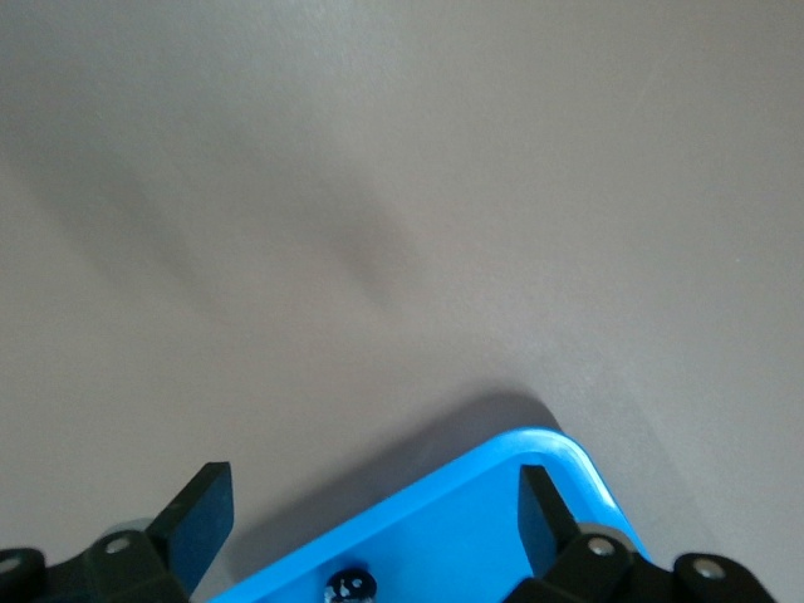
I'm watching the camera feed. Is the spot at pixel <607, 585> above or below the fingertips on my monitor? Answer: Below.
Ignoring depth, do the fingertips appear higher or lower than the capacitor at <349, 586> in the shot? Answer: Higher.
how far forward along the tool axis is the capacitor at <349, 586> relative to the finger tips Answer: About 10.9cm.
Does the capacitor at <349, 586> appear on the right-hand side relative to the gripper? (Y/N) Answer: N.
